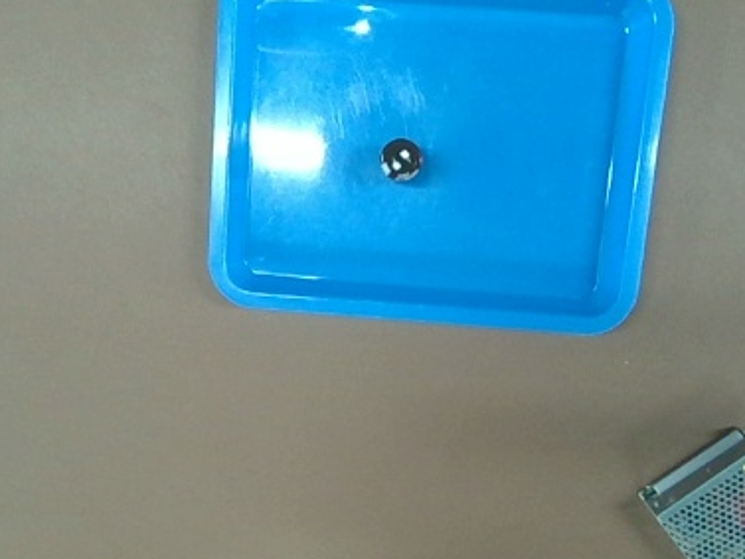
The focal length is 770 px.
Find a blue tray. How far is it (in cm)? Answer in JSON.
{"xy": [307, 289], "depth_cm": 61.5}
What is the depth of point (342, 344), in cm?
63.7
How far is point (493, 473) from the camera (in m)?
0.650
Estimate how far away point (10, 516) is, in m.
0.679
